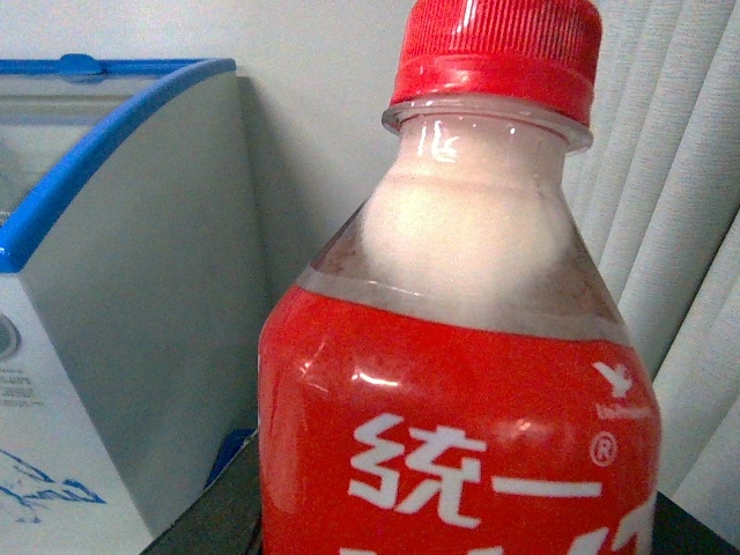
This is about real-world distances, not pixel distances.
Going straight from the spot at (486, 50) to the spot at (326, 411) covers 5 centimeters.
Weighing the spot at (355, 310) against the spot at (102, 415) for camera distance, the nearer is the spot at (355, 310).
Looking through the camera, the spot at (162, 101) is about 50 centimeters away.
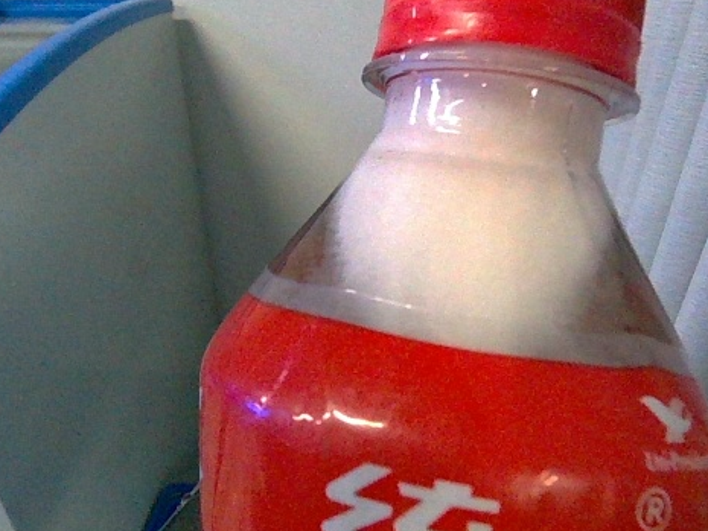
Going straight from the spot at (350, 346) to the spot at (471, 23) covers 4 centimeters.
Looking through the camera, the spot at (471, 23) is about 6 centimeters away.
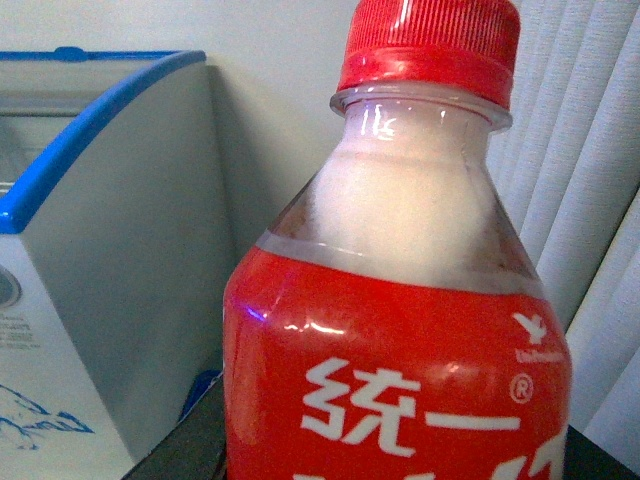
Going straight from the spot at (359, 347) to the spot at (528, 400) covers 3 centimeters.
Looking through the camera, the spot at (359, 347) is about 6 centimeters away.
